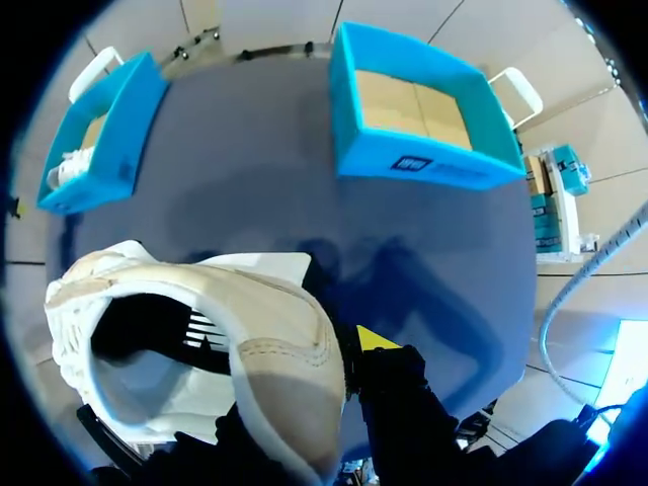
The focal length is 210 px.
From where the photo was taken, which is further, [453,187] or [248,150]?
[453,187]

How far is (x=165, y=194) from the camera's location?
0.279 m

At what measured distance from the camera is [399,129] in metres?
0.376

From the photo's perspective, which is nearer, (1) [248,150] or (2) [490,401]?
(1) [248,150]

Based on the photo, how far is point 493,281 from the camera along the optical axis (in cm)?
41.6

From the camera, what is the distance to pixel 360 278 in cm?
34.5

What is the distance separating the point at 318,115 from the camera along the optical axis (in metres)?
0.346

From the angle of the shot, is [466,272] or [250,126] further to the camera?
[466,272]

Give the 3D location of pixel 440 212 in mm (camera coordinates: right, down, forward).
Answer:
(206, -74, 388)

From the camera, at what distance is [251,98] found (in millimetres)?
320

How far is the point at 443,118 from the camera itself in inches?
16.14

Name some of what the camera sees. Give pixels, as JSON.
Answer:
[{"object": "insole", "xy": [127, 400]}]

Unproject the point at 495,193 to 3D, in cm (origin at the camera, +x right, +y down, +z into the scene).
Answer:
(41.4, -14.5, 43.6)

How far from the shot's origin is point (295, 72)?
1.124 feet

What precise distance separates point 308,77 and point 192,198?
0.343 meters

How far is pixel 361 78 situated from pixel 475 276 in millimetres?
514

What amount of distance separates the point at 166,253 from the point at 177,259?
0.089ft

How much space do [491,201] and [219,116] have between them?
2.112 feet
